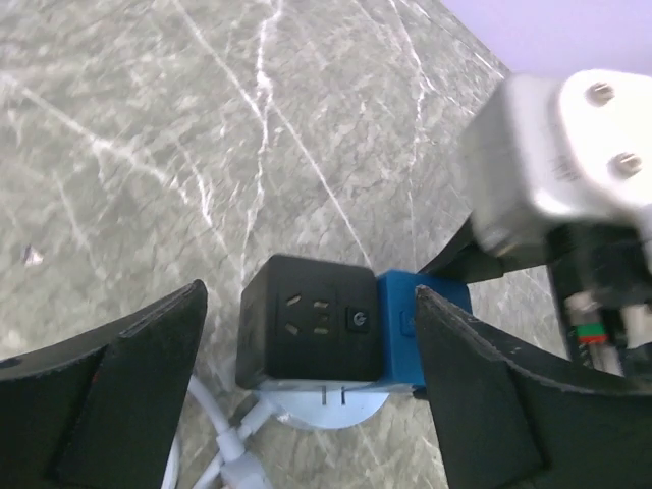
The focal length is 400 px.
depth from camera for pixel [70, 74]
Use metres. 0.280
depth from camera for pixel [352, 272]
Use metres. 0.207
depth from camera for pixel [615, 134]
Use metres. 0.086
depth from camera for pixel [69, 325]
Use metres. 0.220
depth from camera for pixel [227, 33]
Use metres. 0.363
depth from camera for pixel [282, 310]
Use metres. 0.183
